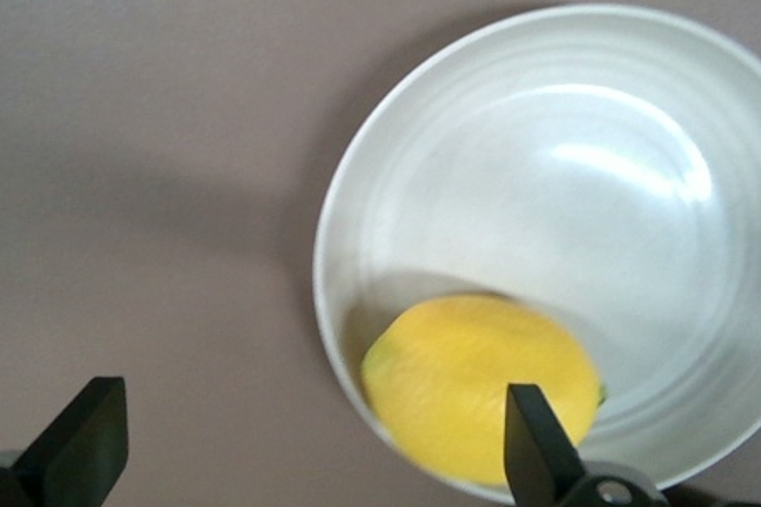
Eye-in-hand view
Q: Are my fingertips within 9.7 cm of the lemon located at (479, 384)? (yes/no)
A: Yes.
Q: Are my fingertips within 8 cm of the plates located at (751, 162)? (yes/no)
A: No.
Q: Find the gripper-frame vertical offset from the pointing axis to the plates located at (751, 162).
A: 5.8 cm up.
